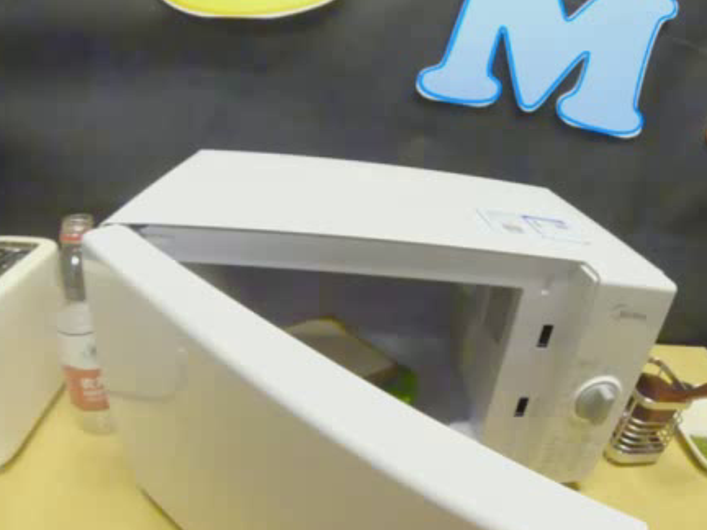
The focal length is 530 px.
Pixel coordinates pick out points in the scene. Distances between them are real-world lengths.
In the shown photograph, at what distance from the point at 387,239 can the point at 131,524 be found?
359 millimetres

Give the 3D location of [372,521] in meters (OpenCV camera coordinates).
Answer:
(0.001, 0.104, 0.170)

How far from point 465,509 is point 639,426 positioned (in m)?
0.465

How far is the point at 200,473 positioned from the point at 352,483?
144 millimetres

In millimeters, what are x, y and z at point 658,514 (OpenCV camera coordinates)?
(308, 301, 423)

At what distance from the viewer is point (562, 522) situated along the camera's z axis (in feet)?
0.428

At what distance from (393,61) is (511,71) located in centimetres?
17.0

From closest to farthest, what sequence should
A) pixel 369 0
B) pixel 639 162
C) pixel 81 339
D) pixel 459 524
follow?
pixel 459 524, pixel 81 339, pixel 369 0, pixel 639 162

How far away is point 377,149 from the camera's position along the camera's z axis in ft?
2.368

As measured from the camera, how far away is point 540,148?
731 mm

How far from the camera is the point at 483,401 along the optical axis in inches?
18.38

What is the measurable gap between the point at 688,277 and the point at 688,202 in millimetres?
161

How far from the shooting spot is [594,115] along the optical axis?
27.94 inches

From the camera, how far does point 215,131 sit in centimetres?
67.5

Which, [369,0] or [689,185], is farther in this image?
[689,185]

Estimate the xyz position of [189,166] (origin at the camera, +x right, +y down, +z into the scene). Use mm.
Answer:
(-175, -116, 518)

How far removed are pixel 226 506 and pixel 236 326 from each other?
0.427 ft

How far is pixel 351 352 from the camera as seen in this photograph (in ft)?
1.801

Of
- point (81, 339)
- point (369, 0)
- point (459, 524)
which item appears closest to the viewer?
point (459, 524)

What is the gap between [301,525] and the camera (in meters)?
0.209

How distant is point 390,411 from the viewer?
17.8 cm

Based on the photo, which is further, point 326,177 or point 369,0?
point 369,0

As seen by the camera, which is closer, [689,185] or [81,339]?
[81,339]
